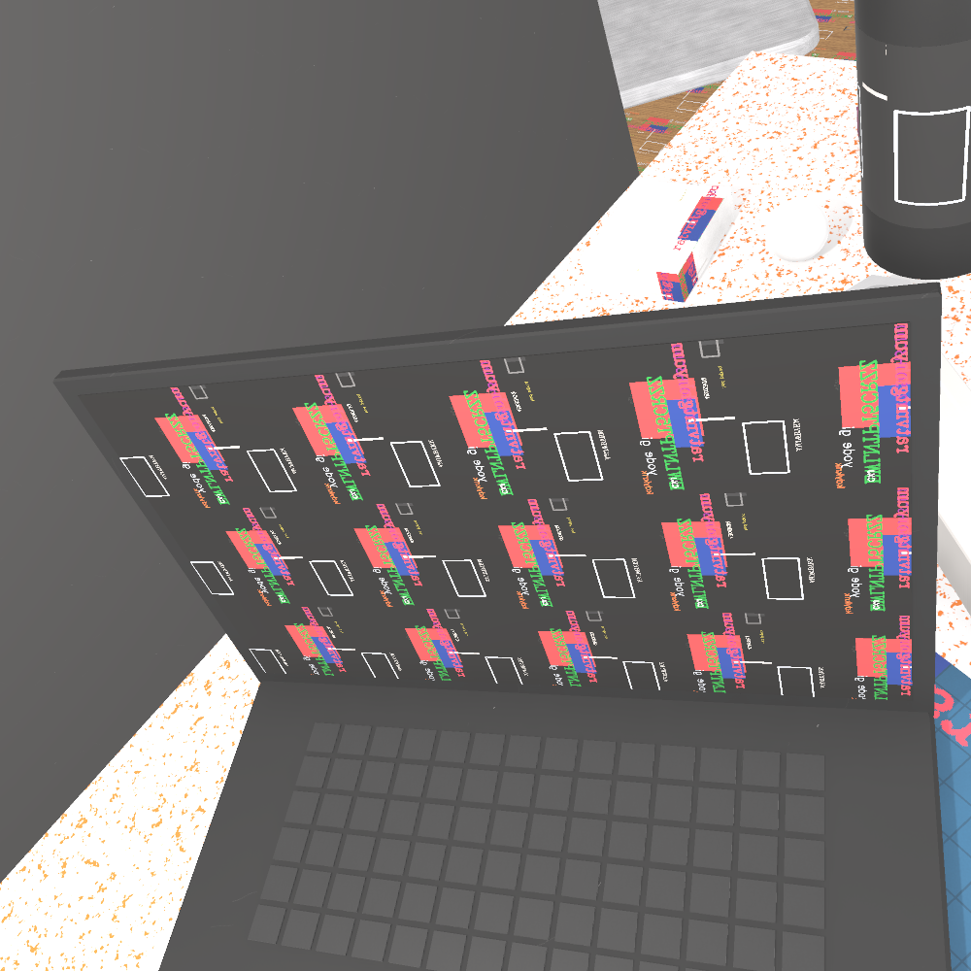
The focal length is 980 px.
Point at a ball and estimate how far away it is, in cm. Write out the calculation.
Position in the image: (796, 230)
Endpoints: (775, 209), (818, 251)
Span in the image = sqrt((818 - 775)**2 + (251 - 209)**2) = 60 px
Real span ~ 3.8 cm
Depth = focal length * real span / span in the image = 980 * 3.8 / 60 = 62.1 cm
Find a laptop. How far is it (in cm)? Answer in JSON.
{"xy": [564, 638], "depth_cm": 46.2}
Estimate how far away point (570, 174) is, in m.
0.949
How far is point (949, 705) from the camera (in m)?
0.444
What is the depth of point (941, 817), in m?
0.417
